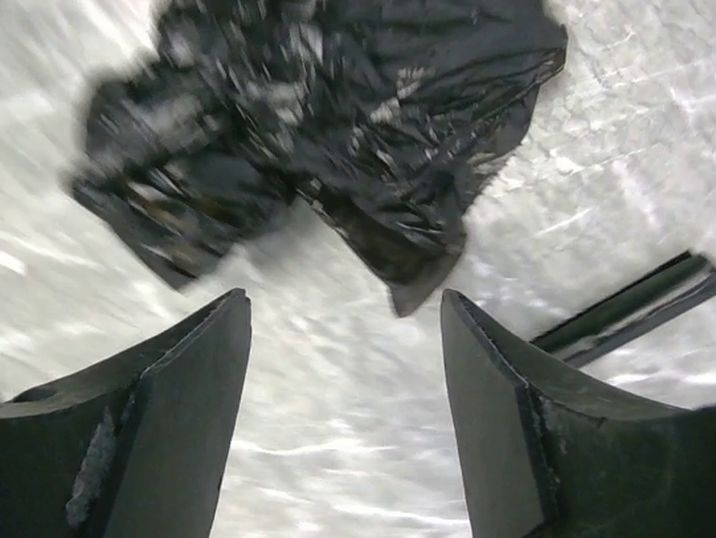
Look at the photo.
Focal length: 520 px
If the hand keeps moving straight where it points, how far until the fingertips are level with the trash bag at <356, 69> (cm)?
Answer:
9.0 centimetres
